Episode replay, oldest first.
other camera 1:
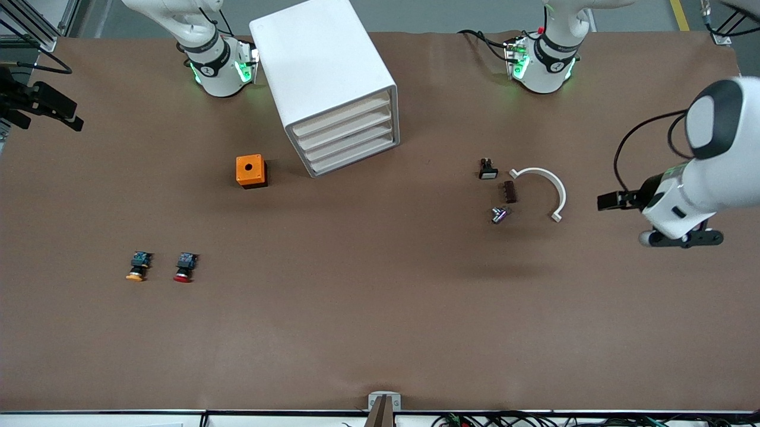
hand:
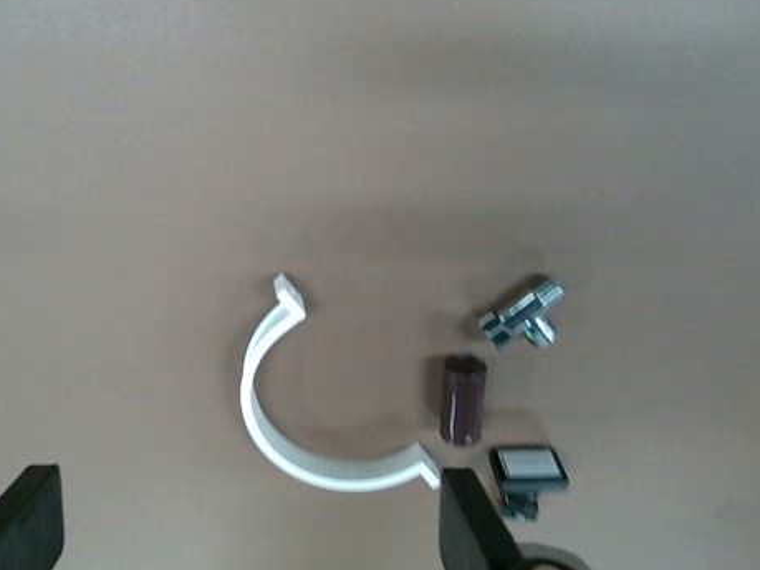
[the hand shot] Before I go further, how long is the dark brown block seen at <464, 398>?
close to 6.9 cm
